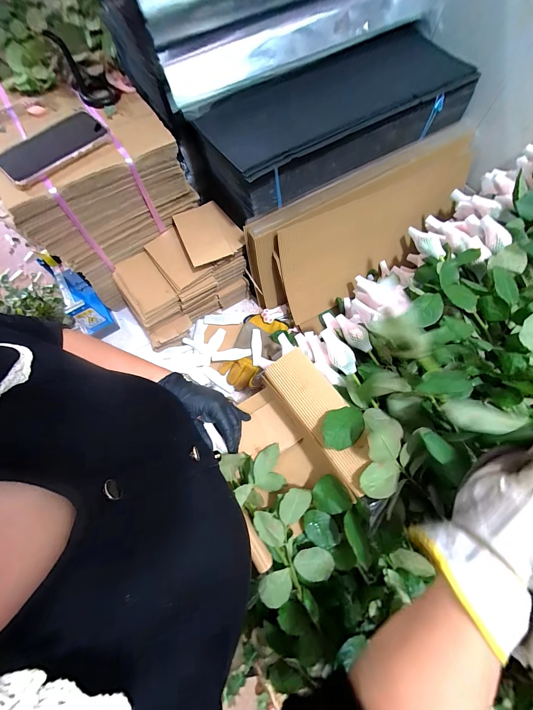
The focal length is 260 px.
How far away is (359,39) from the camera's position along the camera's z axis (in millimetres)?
516

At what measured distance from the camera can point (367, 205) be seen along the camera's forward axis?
55.2cm

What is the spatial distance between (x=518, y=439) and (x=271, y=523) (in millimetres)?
294

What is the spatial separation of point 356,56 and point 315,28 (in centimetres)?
12.6

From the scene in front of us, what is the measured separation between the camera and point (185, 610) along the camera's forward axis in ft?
0.53

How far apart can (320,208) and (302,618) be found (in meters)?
0.66

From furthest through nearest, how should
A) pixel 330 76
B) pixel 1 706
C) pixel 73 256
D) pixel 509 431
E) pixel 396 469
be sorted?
pixel 330 76 → pixel 73 256 → pixel 396 469 → pixel 509 431 → pixel 1 706

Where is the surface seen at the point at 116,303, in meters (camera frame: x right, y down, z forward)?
(-0.363, -0.124, 0.626)

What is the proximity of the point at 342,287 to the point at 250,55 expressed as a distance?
47.4 cm

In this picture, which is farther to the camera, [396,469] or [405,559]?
[405,559]

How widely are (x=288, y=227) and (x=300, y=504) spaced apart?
46.9 centimetres

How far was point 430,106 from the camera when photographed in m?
0.51

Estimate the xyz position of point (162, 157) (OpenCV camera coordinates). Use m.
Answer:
(-0.177, -0.339, 0.443)

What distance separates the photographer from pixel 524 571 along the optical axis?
0.21m

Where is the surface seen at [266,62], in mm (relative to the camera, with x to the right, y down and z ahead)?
(0, -498, 441)

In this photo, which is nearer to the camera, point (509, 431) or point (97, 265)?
point (509, 431)

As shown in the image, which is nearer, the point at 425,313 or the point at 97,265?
the point at 425,313

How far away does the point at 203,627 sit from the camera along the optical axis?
0.544 ft

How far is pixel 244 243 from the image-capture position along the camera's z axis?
0.54 meters

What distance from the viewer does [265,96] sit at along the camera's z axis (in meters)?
0.52

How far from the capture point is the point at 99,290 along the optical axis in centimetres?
57.0

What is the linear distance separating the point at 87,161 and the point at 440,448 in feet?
2.08

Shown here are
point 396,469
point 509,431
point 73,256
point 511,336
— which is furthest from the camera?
point 73,256
